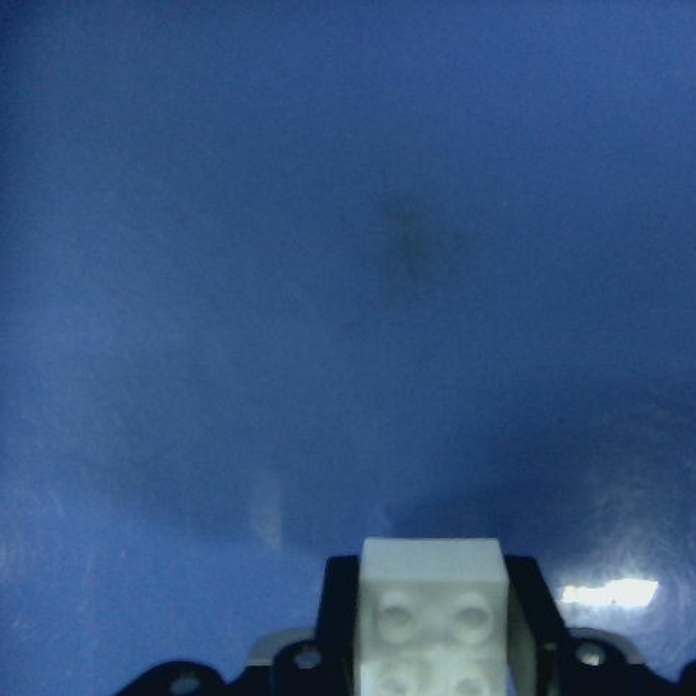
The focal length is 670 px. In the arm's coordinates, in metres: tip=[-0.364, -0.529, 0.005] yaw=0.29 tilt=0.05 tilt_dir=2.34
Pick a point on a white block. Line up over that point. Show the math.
White block: pixel (432, 609)
Where the gripper would land: (437, 591)
Error right in the picture: about -0.002 m
Error up in the picture: about 0.002 m
Picture right, in the arm's axes = (cos(yaw), sin(yaw)) = (cos(0.29), sin(0.29)) = (0.958, 0.286)
Picture up, in the arm's axes = (-sin(yaw), cos(yaw)) = (-0.286, 0.958)
Move = error right * picture right + error up * picture up = -0.002 * (0.958, 0.286) + 0.002 * (-0.286, 0.958) = (-0.002, 0.001) m
Target = tip + move = (-0.364, -0.529) + (-0.002, 0.001) = (-0.366, -0.528) m
Distance to move = sqrt((-0.002)^2 + 0.001^2) = 0.002 m
Lined up already (within 0.02 m)? 0.002 < 0.02, so yes
